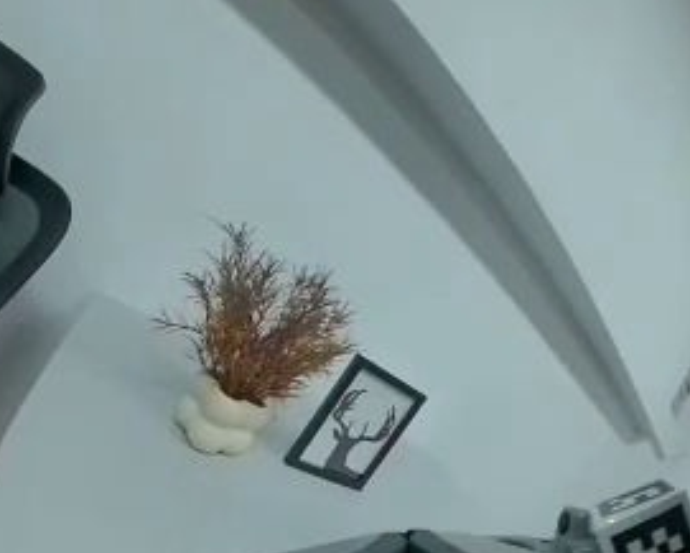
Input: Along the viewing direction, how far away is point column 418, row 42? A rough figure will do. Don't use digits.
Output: Twenty-seven inches
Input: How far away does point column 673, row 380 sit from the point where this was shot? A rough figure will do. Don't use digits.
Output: Sixty-three inches
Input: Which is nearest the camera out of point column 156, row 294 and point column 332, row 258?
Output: Point column 156, row 294
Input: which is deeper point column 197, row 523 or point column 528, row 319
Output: Point column 528, row 319
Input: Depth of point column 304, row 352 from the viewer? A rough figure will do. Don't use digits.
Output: Eighteen inches
